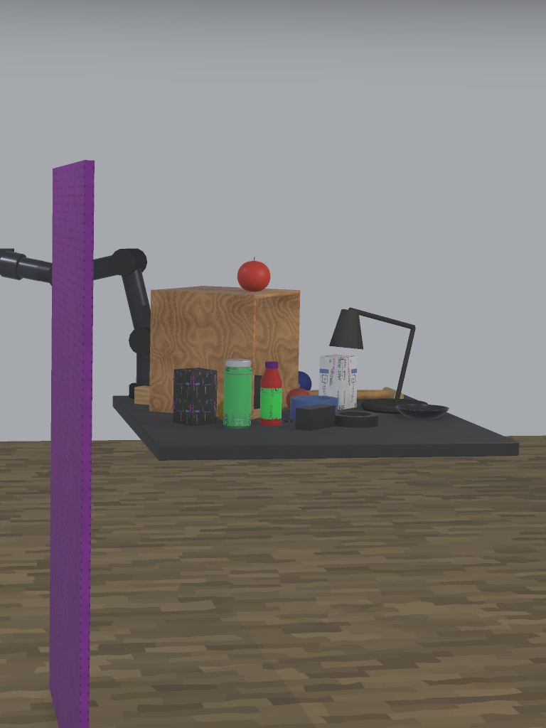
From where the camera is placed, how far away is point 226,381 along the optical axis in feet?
11.430

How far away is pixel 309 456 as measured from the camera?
3279mm

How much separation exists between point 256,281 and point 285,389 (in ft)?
1.047

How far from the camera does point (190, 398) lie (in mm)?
3514

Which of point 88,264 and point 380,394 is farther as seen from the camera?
point 380,394

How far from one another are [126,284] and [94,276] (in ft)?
0.320

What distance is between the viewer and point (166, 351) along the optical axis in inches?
146.43

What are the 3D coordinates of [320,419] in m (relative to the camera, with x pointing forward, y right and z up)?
(3.508, 0.107, -0.125)

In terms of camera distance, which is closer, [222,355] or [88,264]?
[88,264]

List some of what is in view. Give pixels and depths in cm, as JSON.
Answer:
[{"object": "bottle", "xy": [271, 395], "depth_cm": 353.6}, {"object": "jar", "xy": [237, 393], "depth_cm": 347.4}]

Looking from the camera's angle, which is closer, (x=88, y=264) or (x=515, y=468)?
(x=88, y=264)

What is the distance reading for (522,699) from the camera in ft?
13.334

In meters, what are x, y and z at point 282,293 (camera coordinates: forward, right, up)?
(3.756, 0.023, 0.169)

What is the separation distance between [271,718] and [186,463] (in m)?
3.847

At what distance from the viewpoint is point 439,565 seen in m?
5.581

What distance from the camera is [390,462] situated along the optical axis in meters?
7.831

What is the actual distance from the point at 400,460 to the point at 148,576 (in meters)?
2.794

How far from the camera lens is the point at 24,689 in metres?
4.066
